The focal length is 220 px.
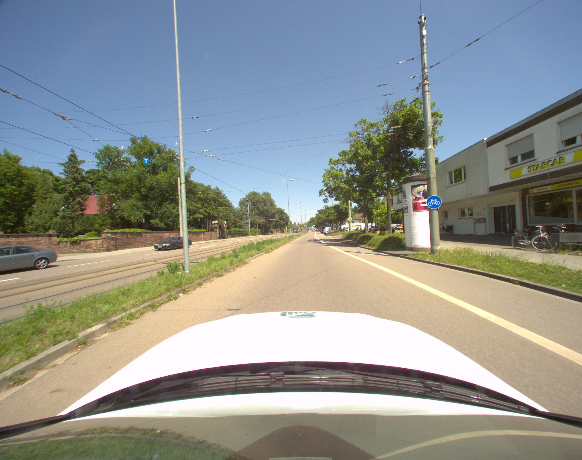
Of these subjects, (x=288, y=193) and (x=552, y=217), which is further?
(x=288, y=193)

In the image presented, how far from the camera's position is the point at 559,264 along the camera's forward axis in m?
6.36

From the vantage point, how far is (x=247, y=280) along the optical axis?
6733mm

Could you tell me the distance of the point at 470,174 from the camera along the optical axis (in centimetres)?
1660

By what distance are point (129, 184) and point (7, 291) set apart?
127ft

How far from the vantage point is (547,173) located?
1125 centimetres

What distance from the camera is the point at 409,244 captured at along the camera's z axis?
12063mm

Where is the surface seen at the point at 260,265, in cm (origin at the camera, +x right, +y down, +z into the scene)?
(-150, 158, 942)

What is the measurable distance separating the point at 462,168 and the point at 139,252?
99.9 ft

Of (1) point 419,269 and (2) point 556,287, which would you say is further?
(1) point 419,269

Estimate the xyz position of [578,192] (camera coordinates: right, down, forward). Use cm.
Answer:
(1850, -235, 1424)

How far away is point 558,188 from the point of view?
41.2 feet

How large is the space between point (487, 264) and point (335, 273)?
16.5 ft

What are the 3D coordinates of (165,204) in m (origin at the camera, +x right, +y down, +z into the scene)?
(-23.93, -4.48, 40.22)

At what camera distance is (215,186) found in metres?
56.4

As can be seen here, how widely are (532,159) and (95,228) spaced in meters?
54.6

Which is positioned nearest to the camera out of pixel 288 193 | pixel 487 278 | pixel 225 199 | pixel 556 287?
pixel 556 287

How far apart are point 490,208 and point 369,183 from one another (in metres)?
9.90

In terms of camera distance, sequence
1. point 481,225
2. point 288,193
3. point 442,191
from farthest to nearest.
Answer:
point 288,193
point 442,191
point 481,225

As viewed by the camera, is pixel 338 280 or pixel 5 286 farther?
pixel 5 286

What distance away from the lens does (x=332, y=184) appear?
24.1 metres

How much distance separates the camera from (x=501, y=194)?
53.1 ft

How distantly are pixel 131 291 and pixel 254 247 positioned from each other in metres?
10.2
